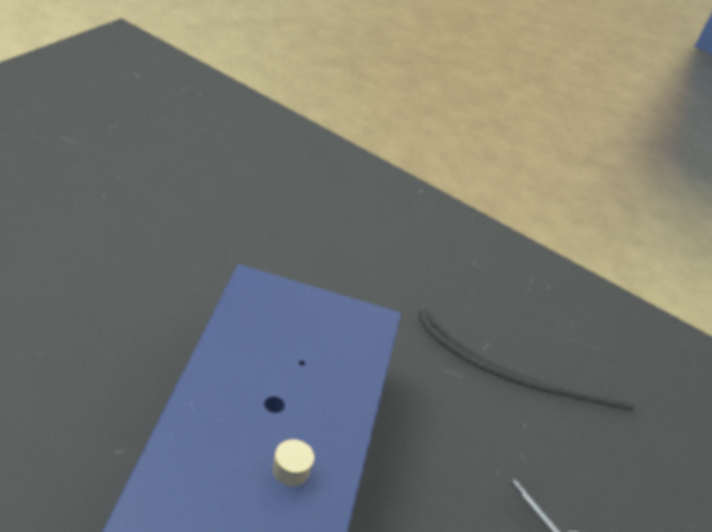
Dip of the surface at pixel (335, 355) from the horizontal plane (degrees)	0
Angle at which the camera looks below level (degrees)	40
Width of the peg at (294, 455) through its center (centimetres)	1.8
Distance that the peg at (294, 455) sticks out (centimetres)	1.2
